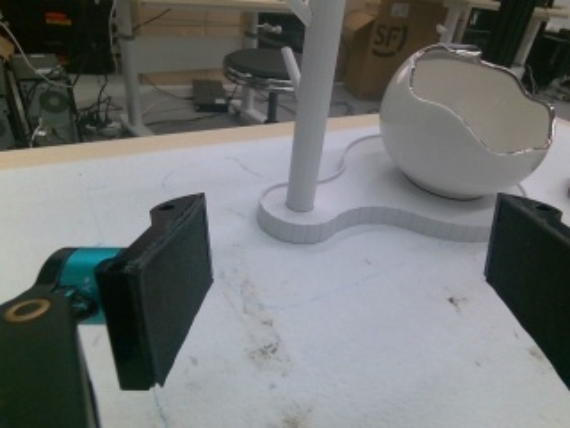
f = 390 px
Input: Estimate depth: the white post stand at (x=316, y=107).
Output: 23.6 cm or so.
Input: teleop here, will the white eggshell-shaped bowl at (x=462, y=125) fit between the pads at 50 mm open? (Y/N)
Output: N
